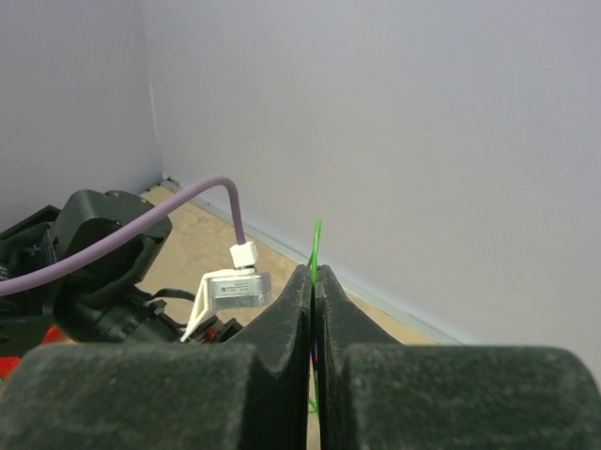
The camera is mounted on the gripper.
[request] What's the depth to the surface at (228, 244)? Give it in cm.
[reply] 80.4
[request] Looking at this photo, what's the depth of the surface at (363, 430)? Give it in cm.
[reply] 3.1
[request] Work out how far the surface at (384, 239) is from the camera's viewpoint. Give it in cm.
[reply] 68.5
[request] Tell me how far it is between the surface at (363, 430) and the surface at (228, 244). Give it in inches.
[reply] 31.0
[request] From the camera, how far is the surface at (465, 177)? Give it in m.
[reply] 0.550
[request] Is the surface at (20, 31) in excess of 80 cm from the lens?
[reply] No
